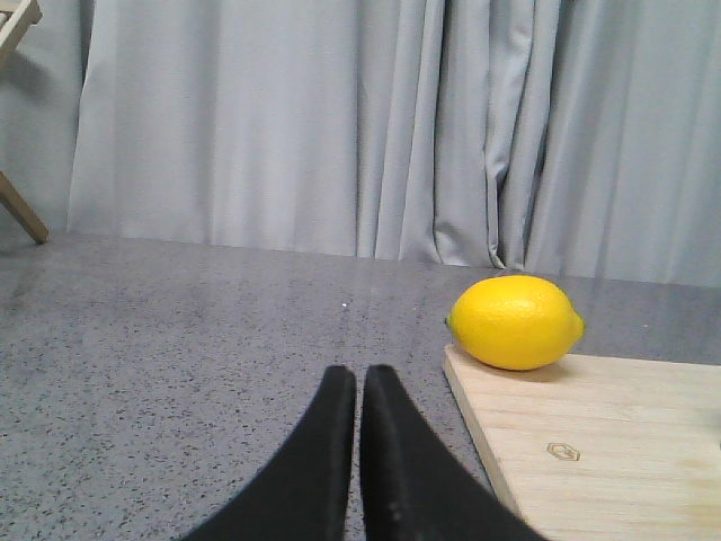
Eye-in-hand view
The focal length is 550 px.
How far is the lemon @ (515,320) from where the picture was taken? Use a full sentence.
The image puts the lemon @ (515,320) at a depth of 372 mm.
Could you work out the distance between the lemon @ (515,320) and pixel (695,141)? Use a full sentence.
Measured point to point, the lemon @ (515,320) and pixel (695,141) are 538 mm apart.
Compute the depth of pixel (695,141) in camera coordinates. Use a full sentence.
Seen from the camera, pixel (695,141) lies at a depth of 744 mm.
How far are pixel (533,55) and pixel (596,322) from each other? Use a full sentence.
Measured point to point, pixel (533,55) and pixel (596,322) are 333 mm apart.
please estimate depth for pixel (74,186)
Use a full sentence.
Looking through the camera, pixel (74,186) is about 712 mm away.
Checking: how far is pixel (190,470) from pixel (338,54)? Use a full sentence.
Pixel (338,54) lies at a distance from pixel (190,470) of about 539 mm.
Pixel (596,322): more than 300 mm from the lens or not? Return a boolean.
True
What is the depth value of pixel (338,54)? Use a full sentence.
Pixel (338,54) sits 691 mm from the camera.
